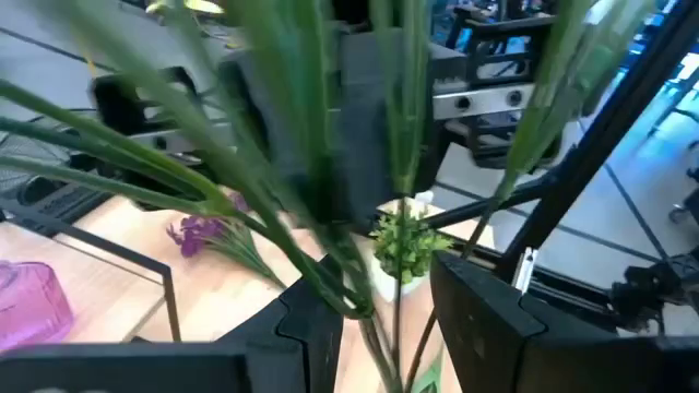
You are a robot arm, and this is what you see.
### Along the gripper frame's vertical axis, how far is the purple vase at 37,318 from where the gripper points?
Down: 4.8 inches.

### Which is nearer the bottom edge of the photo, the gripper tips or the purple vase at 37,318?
The purple vase at 37,318.

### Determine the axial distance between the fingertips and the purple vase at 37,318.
About 5.0 inches.

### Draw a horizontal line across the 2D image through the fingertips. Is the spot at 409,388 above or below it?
Below.

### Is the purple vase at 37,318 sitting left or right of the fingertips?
Left.

